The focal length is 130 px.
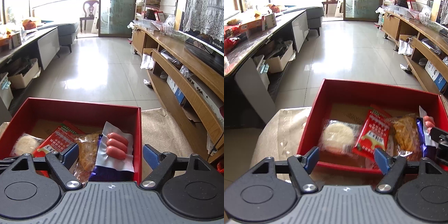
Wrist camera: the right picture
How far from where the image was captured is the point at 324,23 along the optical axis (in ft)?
5.97

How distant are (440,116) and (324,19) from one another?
2.60 m

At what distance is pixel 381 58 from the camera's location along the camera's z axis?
3.209 feet

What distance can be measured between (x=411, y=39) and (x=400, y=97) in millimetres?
877

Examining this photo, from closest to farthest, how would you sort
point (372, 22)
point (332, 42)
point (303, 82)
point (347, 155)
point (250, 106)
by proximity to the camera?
1. point (347, 155)
2. point (250, 106)
3. point (303, 82)
4. point (332, 42)
5. point (372, 22)

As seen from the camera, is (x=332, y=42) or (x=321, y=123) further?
(x=332, y=42)

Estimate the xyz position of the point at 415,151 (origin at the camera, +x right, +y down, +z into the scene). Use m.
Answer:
(0.140, 0.070, 0.189)

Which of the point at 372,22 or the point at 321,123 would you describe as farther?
the point at 372,22

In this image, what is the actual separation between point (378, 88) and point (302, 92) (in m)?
0.56

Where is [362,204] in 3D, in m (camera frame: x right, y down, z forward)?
(0.011, 0.041, 0.045)

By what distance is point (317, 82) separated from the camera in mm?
792

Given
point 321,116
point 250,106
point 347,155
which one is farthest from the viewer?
point 250,106

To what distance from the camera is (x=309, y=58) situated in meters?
0.99

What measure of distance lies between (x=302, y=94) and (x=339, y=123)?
548 mm

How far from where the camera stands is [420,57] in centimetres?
69.4

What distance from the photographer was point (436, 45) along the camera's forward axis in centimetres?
48.8

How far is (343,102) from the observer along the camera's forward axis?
0.30m

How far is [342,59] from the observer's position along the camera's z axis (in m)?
0.96

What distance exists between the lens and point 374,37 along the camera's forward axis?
1.32 meters

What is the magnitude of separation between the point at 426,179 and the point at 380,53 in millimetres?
1191

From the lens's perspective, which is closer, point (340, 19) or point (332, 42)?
point (332, 42)

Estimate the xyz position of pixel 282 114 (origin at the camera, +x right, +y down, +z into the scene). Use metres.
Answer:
(-0.135, 0.004, 0.302)

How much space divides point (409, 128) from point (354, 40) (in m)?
1.29
